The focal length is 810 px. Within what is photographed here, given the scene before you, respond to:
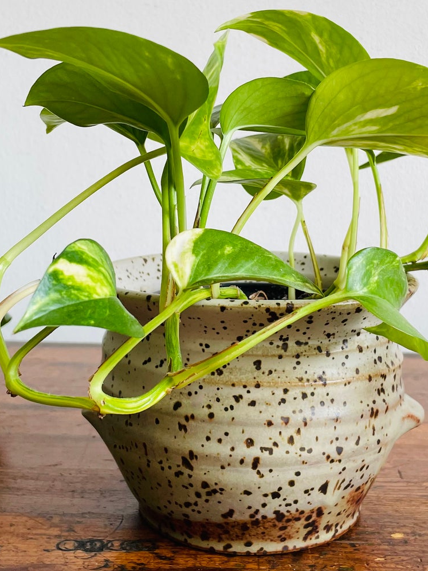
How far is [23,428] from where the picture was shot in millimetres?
663

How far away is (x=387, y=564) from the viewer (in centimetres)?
44

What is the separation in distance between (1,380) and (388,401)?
476mm

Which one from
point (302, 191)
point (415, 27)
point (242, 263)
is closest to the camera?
point (242, 263)

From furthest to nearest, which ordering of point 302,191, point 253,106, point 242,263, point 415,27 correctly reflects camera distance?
point 415,27, point 302,191, point 253,106, point 242,263

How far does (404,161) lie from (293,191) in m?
0.63

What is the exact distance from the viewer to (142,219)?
1.13 metres

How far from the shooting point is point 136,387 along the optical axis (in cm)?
43

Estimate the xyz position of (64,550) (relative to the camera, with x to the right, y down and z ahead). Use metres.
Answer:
(-0.08, 0.14, 0.46)

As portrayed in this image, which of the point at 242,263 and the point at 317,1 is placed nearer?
the point at 242,263

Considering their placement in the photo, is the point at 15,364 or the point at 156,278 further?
the point at 156,278

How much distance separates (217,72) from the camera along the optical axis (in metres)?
0.41

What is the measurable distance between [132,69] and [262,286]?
25 cm

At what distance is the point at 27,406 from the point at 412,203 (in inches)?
24.2

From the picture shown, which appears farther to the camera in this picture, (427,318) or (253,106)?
(427,318)

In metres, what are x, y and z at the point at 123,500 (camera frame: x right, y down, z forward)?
(-0.06, 0.13, 0.52)

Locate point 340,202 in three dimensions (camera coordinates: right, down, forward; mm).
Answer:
(177, -116, 1113)

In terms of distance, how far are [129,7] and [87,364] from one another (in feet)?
1.63

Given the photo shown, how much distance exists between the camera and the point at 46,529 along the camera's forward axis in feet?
1.58

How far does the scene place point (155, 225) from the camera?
113 cm

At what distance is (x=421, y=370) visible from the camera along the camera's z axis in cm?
86

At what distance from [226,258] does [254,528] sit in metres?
0.17

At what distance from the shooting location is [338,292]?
36 cm
